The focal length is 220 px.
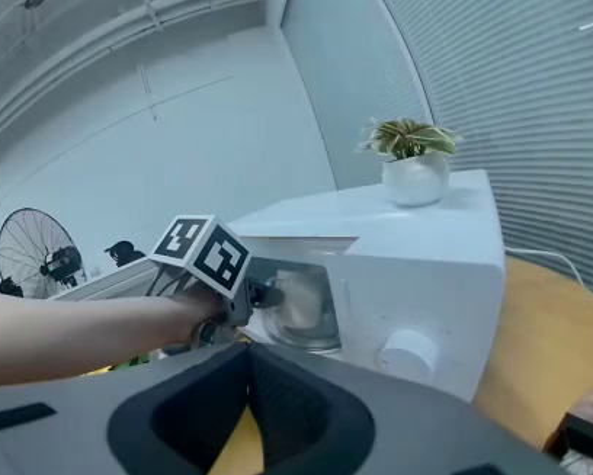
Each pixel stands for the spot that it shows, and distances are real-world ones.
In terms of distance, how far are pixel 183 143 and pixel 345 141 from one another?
138.8 cm

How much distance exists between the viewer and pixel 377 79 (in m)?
0.955

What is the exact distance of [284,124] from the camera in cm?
188.3

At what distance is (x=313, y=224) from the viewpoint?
243 mm

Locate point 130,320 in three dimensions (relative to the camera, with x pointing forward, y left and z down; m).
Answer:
(0.156, 0.147, 0.078)

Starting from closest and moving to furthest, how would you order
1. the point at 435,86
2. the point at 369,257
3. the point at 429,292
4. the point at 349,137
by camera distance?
the point at 429,292 < the point at 369,257 < the point at 435,86 < the point at 349,137

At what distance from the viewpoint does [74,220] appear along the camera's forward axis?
4.994 ft

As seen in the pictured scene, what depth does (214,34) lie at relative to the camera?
5.244ft

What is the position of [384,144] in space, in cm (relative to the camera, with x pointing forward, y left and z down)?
(18.1, -7.8, -7.9)

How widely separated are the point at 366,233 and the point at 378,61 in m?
1.146

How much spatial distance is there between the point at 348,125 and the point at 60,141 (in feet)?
8.988

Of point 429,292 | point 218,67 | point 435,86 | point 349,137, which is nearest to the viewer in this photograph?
point 429,292

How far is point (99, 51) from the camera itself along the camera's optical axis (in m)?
1.043

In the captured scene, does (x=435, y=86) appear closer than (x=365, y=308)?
No

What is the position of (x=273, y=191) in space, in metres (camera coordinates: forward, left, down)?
(1.965, 0.199, -0.424)

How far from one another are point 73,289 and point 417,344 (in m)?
0.472

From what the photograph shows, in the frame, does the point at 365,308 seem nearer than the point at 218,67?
Yes

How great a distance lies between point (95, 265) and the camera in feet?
5.405

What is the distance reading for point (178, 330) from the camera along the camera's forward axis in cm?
19.3

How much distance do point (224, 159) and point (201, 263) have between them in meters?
1.876

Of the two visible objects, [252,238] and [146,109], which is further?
[146,109]

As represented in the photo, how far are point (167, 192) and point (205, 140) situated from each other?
597 millimetres

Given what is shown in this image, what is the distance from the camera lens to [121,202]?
1.644 metres
